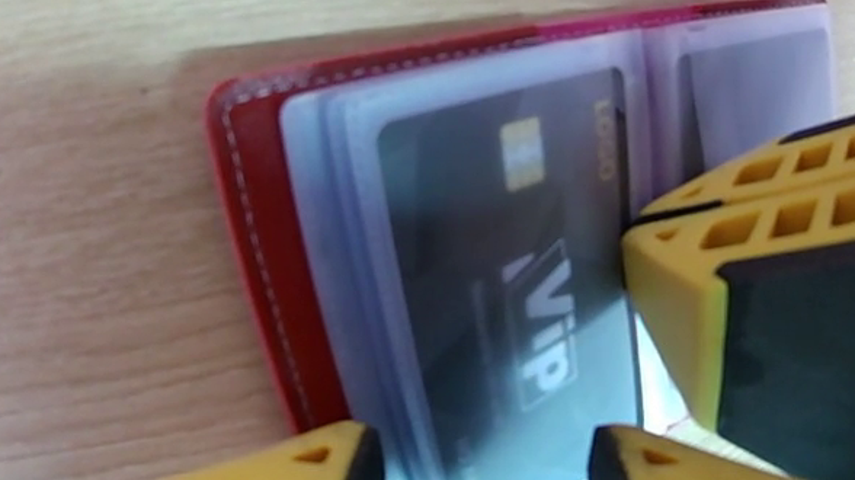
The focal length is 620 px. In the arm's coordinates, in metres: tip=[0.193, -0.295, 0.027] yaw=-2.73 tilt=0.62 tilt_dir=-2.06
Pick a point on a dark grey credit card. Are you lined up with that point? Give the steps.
Dark grey credit card: at (499, 277)
Spot straight below the gripper: (456, 420)
Offset right in the picture: about 0.009 m
Offset up in the picture: about 0.026 m
Picture right, in the arm's axes = (cos(yaw), sin(yaw)) = (cos(-2.73), sin(-2.73)) = (-0.916, -0.400)
Picture up, in the arm's axes = (-sin(yaw), cos(yaw)) = (0.400, -0.916)
Move = offset right * picture right + offset up * picture up = 0.009 * (-0.916, -0.400) + 0.026 * (0.400, -0.916) = (0.002, -0.027) m
Goal = tip + move = (0.193, -0.295) + (0.002, -0.027) = (0.195, -0.322) m
Distance to move = sqrt(0.002^2 + (-0.027)^2) = 0.027 m
Lined up (within 0.02 m)? 0.027 >= 0.02, so no
